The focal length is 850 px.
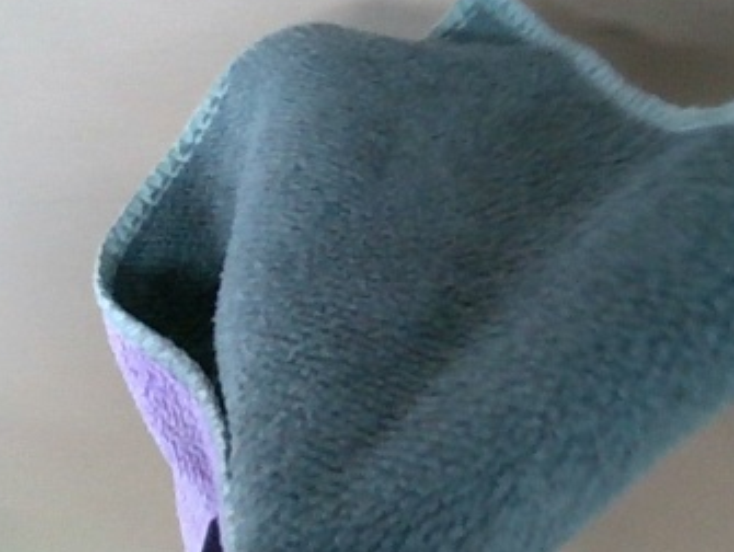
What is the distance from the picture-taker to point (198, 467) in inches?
6.03

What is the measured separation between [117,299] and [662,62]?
0.463 ft

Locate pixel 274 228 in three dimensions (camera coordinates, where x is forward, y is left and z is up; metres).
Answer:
(0.141, 0.015, 0.008)

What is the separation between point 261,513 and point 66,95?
25.3 cm

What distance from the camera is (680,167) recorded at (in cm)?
12.9

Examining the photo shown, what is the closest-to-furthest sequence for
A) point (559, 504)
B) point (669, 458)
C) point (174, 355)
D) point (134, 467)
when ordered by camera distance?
point (559, 504) → point (174, 355) → point (669, 458) → point (134, 467)

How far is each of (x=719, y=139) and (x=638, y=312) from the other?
35mm

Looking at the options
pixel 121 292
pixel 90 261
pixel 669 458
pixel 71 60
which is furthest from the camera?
pixel 90 261

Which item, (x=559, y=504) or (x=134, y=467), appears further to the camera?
(x=134, y=467)

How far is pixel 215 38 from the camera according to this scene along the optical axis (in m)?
0.271

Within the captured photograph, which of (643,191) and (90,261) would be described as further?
(90,261)

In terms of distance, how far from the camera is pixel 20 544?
53.2 centimetres

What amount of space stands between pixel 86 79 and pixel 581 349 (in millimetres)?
250

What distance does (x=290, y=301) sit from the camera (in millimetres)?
131

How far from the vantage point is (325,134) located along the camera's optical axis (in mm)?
155

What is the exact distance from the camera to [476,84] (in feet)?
0.557

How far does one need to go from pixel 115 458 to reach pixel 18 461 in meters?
0.093

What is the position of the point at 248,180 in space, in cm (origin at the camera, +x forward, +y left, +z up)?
(16.3, 2.3, 1.8)

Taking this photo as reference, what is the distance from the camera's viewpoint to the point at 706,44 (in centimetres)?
20.2

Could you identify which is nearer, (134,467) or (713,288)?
(713,288)

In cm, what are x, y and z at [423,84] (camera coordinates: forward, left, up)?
(17.0, -1.1, 3.9)

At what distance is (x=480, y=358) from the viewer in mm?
119
